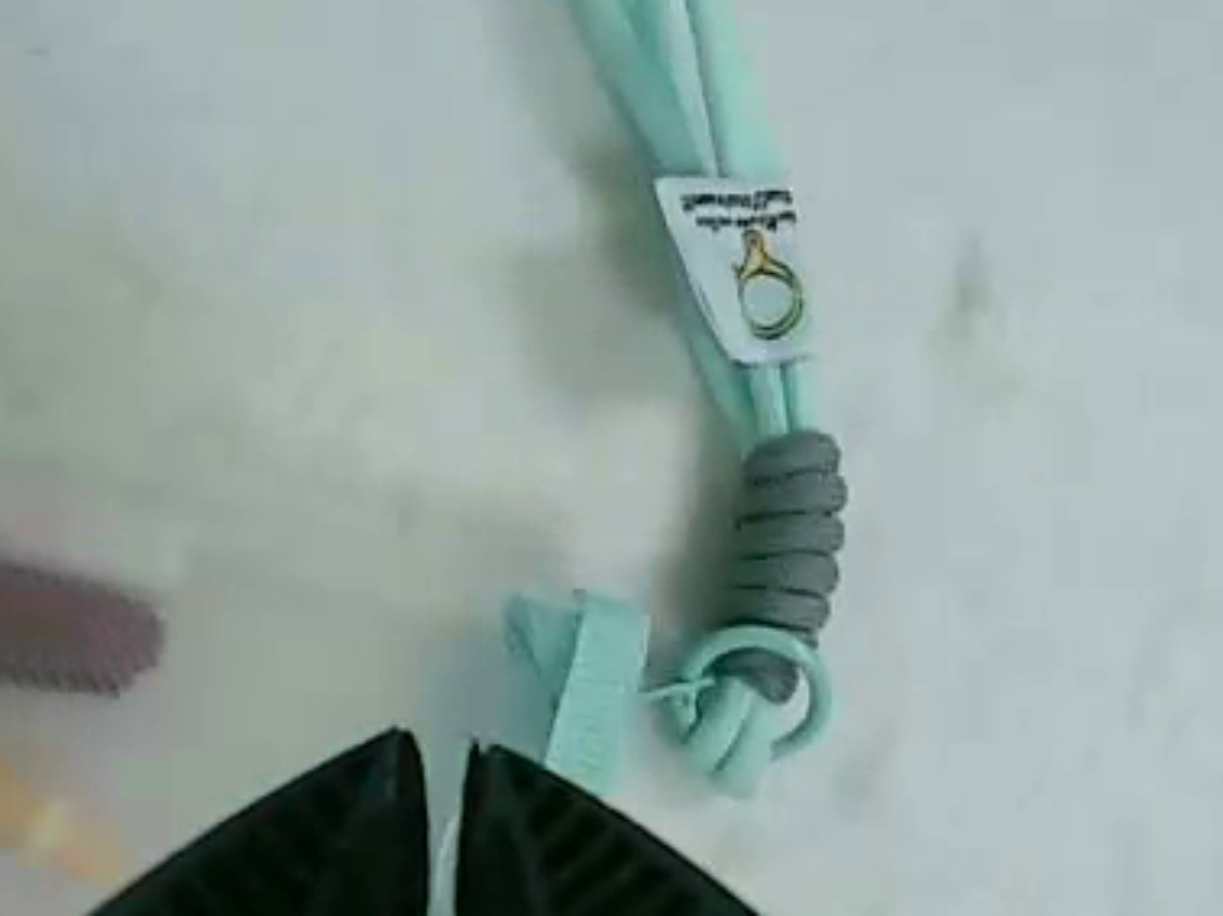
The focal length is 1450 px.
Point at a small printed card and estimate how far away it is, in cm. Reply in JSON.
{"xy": [729, 228], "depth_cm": 22.6}
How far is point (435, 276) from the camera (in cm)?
22.4
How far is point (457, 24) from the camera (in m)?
0.230
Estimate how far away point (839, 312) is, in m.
0.233
